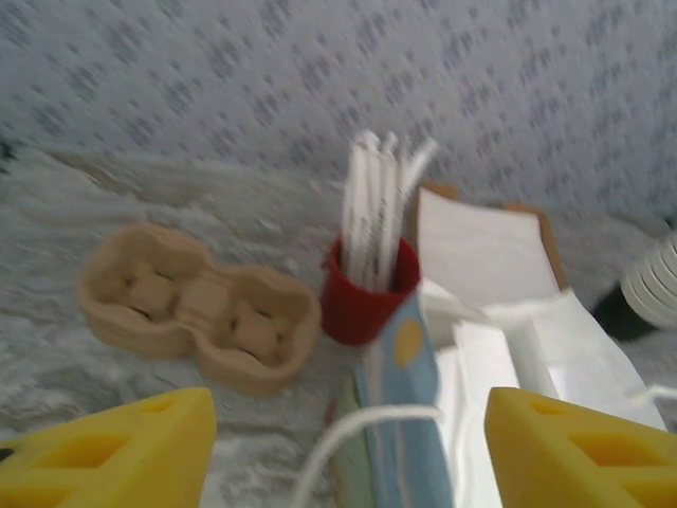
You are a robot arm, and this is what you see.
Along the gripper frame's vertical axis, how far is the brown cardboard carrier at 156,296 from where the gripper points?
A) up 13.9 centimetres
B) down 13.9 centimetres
B
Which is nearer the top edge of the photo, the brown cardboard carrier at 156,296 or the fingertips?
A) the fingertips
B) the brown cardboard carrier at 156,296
B
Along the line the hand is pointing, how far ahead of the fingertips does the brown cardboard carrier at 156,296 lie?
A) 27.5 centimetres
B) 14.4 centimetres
A
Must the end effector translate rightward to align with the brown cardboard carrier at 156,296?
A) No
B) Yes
A
